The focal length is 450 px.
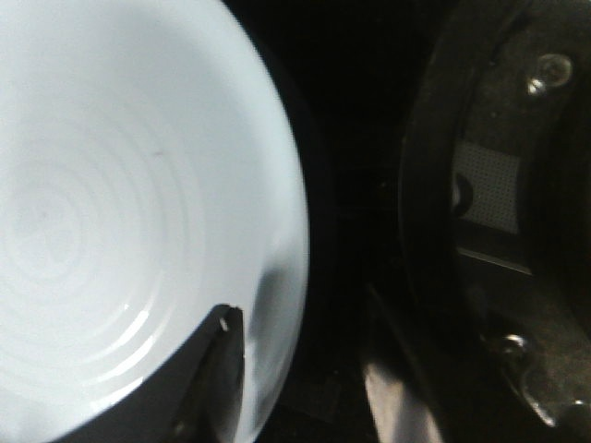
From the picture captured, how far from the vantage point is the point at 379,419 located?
0.101 m

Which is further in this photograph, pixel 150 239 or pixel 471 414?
pixel 150 239

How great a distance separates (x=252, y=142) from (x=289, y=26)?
0.121 feet

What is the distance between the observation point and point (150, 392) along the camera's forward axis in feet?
0.246

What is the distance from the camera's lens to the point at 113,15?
5.16 inches

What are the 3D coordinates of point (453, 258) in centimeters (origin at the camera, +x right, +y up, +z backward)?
(3.8, -1.1, -10.9)

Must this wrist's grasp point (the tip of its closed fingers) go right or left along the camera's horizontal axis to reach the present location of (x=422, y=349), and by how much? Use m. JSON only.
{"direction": "right", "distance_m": 0.022}

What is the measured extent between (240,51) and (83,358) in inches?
4.09

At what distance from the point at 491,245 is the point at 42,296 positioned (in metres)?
0.134

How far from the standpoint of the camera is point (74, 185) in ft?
0.460

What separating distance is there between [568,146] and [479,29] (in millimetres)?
33

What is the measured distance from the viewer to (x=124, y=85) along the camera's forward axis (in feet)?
0.436

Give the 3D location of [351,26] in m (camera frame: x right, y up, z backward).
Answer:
(0.016, 0.051, -0.127)

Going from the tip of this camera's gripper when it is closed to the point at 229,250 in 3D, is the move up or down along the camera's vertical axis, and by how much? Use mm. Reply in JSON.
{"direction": "up", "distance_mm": 21}

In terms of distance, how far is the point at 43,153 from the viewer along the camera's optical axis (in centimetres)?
14.2

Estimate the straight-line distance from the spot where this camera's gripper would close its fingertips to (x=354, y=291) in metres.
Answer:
0.020

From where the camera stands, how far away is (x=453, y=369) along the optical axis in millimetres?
80

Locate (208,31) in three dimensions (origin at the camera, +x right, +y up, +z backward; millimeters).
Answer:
(-23, 48, -124)

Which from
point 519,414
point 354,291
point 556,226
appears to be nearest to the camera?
point 519,414

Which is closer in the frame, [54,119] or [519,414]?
[519,414]

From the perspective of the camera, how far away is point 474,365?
0.108m

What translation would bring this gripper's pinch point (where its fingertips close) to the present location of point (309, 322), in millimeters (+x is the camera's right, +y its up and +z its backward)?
(2, 0, -15)

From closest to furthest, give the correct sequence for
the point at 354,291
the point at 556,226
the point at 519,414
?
the point at 519,414 → the point at 556,226 → the point at 354,291

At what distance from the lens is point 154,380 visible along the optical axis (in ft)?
0.260

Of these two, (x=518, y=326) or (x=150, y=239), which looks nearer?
(x=518, y=326)

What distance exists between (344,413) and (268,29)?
112 millimetres

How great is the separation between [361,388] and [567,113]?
0.087 m
